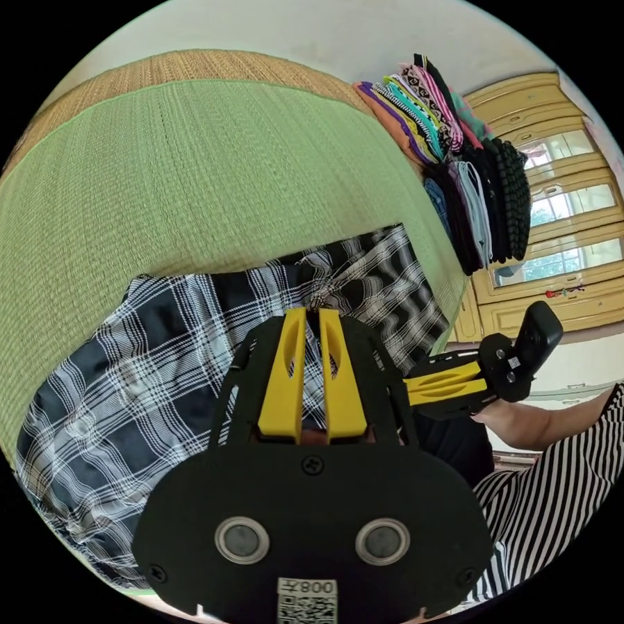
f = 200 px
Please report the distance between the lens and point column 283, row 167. Roughly 25.8 cm.
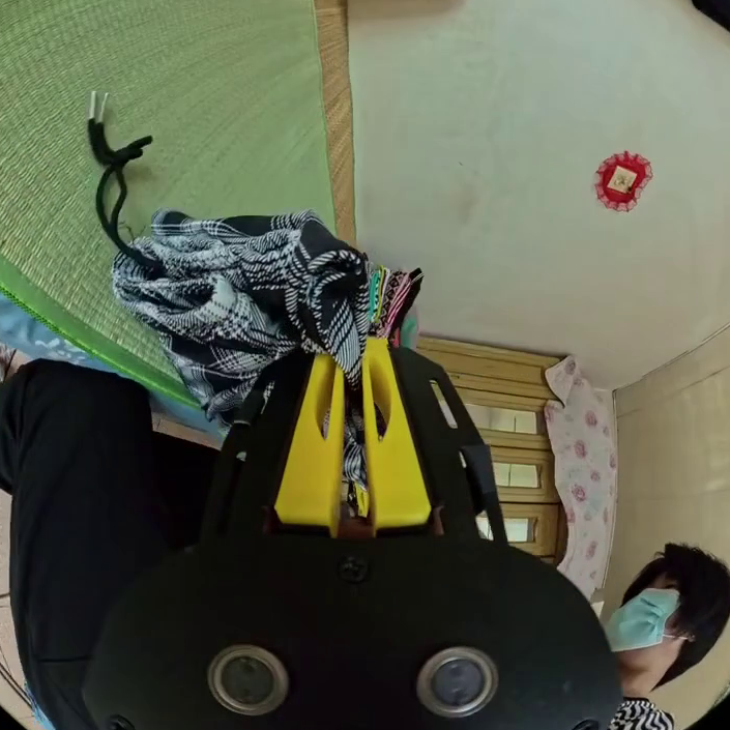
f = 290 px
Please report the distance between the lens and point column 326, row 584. Roughly 4.6 cm.
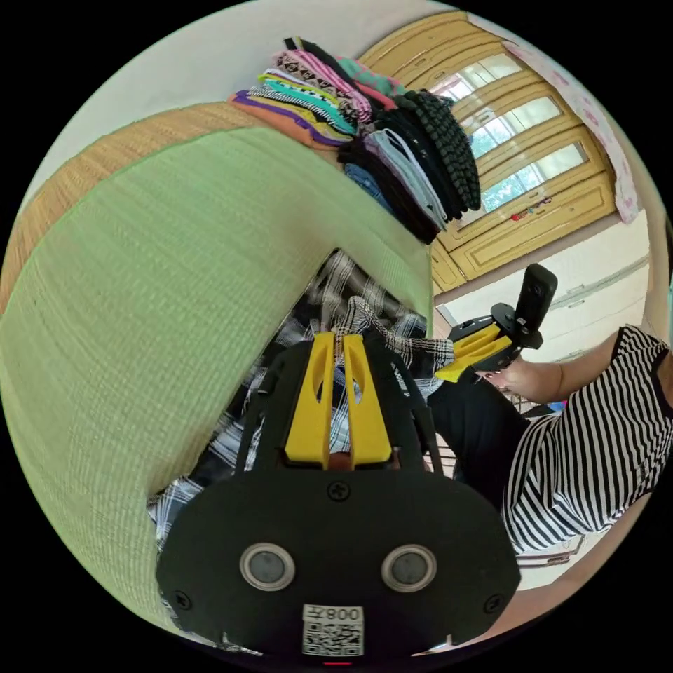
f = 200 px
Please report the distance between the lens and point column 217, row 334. Roughly 20.6 cm.
